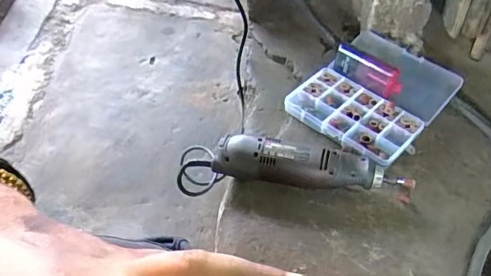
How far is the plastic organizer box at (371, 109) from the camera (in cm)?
63.4
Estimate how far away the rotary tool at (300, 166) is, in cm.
54.7
